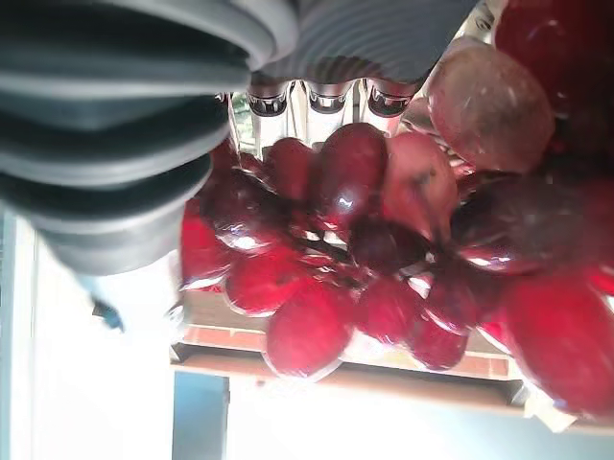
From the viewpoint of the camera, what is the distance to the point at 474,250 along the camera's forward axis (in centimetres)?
6.0

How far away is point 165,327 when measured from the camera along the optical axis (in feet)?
0.34

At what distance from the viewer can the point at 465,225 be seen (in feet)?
0.20

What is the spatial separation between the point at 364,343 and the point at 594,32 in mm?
104

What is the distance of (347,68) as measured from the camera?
3.08 inches

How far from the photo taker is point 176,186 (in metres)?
0.06

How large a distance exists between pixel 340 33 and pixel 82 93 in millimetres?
56

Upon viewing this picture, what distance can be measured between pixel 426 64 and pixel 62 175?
0.314 ft

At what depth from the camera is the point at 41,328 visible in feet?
2.25

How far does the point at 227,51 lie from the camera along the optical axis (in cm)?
5.2

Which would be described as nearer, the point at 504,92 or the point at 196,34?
the point at 196,34

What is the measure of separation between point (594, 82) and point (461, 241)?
4.2 cm

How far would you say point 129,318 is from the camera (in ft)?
0.30

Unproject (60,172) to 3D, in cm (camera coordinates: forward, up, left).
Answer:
(5.4, 1.3, 4.1)

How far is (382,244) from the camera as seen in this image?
3.08 inches

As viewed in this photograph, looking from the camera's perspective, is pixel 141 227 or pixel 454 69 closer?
pixel 141 227

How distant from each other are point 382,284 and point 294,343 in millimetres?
29

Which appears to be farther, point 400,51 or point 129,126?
point 400,51

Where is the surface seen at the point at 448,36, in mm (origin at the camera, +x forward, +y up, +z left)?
(78, 54, -41)

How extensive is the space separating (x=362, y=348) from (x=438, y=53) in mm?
83

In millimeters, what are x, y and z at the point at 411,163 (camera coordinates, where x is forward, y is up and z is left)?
(78, 21, -31)
